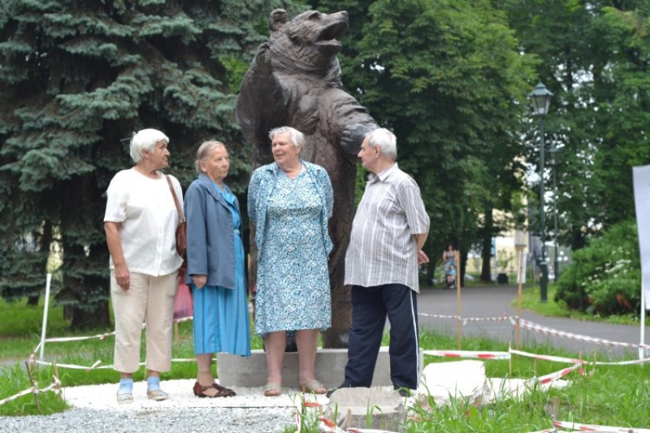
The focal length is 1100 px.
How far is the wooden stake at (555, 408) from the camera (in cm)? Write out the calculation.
Edges: (555, 396), (554, 420)
True span ~ 12.3 cm
Apparent span = sqrt((555 - 554)**2 + (420 - 396)**2) = 24 px
Depth = focal length * true span / apparent span = 1100 * 12.3 / 24 = 563.8 cm
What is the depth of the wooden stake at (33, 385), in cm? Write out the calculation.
Edges: (26, 360), (40, 412)
True span ~ 35.3 cm
Apparent span = sqrt((40 - 26)**2 + (412 - 360)**2) = 54 px
Depth = focal length * true span / apparent span = 1100 * 35.3 / 54 = 719.1 cm
